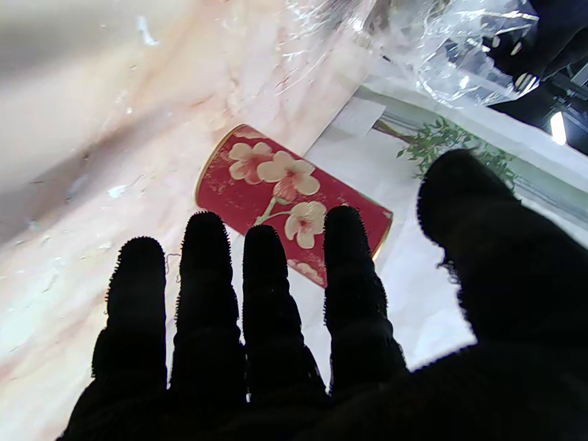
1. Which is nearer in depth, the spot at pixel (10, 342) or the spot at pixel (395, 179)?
The spot at pixel (10, 342)
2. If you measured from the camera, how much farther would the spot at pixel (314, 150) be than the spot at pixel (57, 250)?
62.0 cm
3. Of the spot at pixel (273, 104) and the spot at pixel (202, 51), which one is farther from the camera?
The spot at pixel (273, 104)
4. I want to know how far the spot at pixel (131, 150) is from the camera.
19.5 cm
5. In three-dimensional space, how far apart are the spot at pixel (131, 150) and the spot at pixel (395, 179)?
68.2 cm
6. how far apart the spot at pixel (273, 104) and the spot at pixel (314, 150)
42.1 cm
